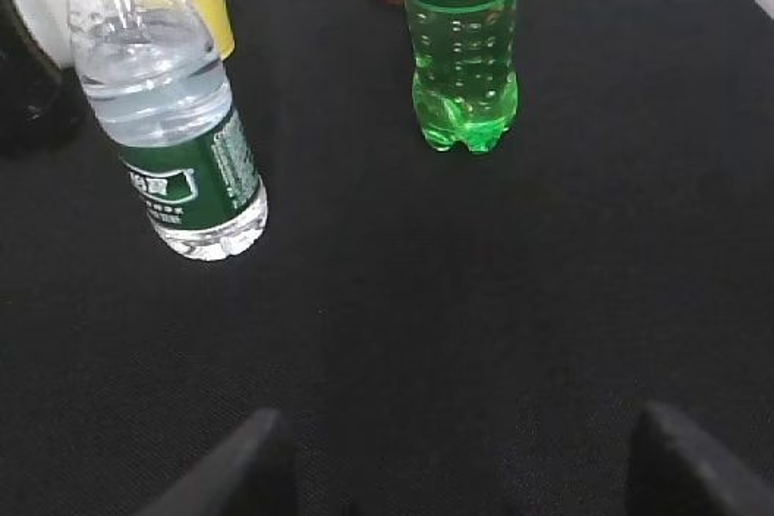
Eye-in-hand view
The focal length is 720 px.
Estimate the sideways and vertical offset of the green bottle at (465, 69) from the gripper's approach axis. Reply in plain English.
The gripper should go 0.5 cm to the right and 3.6 cm up.
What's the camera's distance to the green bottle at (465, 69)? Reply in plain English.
Around 35.4 cm.
